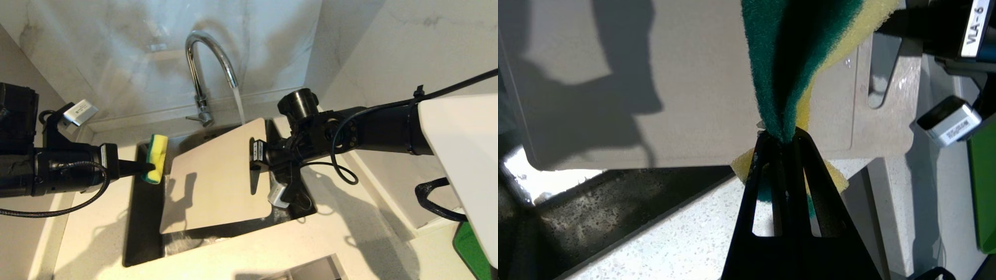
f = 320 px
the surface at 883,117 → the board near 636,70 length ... 222 millimeters
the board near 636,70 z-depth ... 265 millimeters
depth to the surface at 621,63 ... 262 millimeters
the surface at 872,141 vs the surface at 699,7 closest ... The surface at 699,7
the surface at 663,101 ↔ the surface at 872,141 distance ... 196 millimeters
